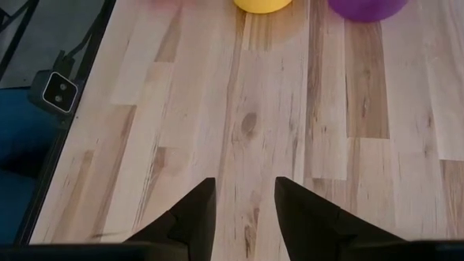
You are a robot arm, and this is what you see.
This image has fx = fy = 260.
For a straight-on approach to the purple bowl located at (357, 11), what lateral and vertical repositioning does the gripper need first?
The sideways and vertical offset from the gripper's axis to the purple bowl is 15.4 centimetres to the right and 9.9 centimetres up.

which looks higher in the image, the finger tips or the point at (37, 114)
The point at (37, 114) is higher in the image.

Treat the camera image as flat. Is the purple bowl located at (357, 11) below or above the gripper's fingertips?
The purple bowl located at (357, 11) appears above the gripper's fingertips in the camera image.

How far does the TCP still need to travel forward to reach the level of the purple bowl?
Only counting the approach direction, the purple bowl is forward of the fingertip plane by 26.0 centimetres.

